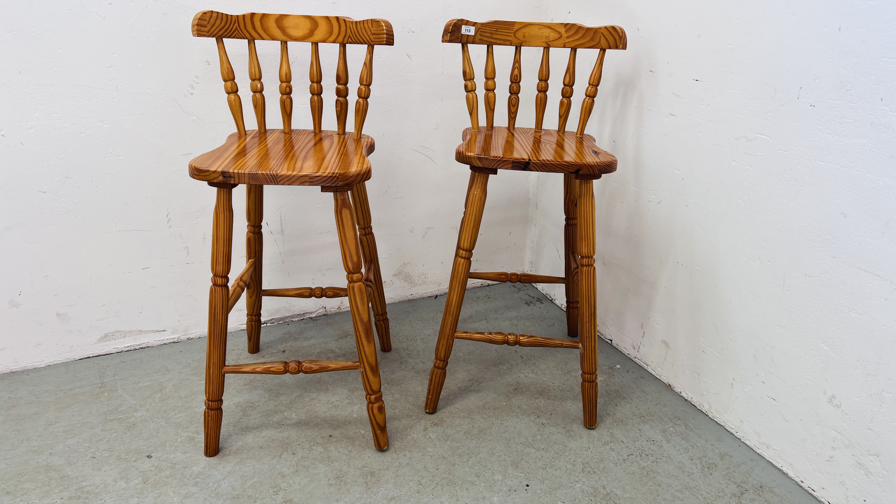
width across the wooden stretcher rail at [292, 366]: 0.03 meters
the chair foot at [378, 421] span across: 0.03 meters
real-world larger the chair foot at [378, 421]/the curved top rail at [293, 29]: the curved top rail
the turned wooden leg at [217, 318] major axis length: 0.57 meters
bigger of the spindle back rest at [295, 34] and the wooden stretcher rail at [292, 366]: the spindle back rest
